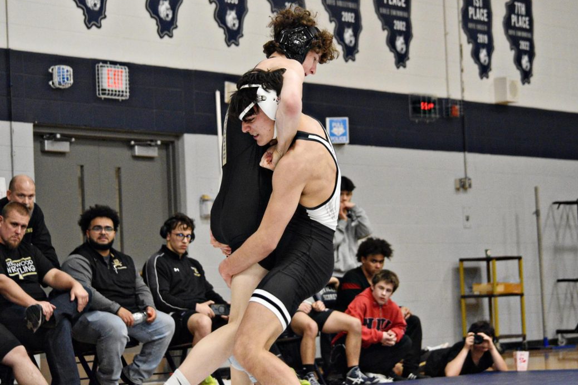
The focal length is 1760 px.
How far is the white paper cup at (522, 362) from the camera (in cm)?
1397.3
